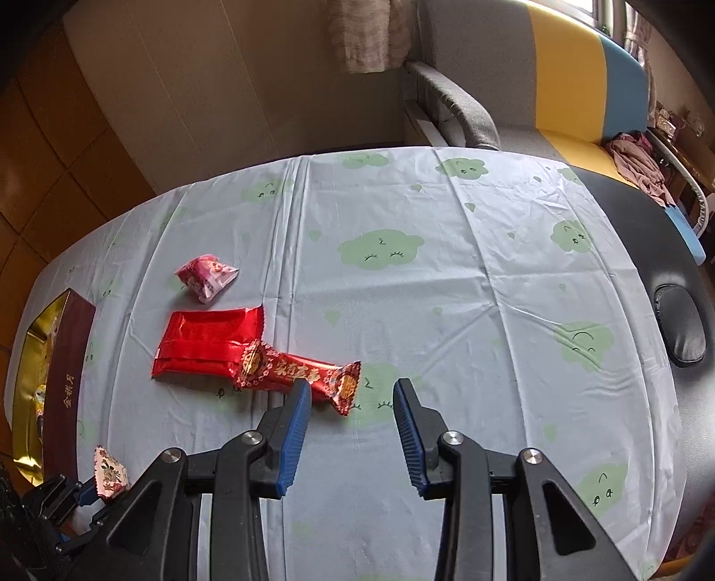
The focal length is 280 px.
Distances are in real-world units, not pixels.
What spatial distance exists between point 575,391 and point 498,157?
11.60 inches

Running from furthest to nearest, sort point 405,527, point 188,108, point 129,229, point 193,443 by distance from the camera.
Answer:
point 188,108 → point 129,229 → point 193,443 → point 405,527

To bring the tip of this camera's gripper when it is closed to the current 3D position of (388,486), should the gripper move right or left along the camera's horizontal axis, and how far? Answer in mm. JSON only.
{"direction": "right", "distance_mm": 22}

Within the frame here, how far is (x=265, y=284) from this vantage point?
22.9 cm

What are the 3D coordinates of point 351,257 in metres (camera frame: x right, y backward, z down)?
(0.001, -0.230, -0.046)

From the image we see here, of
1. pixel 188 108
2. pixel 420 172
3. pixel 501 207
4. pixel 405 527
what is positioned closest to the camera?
pixel 405 527

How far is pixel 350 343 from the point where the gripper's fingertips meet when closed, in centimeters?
6.8

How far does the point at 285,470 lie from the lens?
6.5 centimetres

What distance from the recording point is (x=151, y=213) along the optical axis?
337mm

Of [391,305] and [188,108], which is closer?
[391,305]

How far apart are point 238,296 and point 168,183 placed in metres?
1.527

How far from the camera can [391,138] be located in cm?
107.5

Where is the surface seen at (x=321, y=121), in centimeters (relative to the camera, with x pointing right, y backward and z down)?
(-12.9, -99.8, -84.3)

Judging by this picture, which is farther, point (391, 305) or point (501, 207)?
point (501, 207)

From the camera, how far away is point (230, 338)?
0.630 ft

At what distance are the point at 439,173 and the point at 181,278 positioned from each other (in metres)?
0.292

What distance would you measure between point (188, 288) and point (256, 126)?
1.150 metres

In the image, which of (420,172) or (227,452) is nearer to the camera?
(227,452)

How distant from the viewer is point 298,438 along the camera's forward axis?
81 millimetres

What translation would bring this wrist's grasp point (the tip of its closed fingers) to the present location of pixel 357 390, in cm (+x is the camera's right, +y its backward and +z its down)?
(0.3, -4.9, 1.6)

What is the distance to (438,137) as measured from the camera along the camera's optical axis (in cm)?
67.1

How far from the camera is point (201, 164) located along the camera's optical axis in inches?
44.49

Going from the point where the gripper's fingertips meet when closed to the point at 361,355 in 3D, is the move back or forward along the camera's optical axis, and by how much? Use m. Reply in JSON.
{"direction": "forward", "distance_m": 0.061}

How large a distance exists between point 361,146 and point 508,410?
1.286 m

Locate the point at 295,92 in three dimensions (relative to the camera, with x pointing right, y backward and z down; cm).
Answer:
(-23.4, -85.9, -91.8)

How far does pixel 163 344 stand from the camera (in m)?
0.206

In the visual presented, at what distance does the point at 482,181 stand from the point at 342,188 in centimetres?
15.9
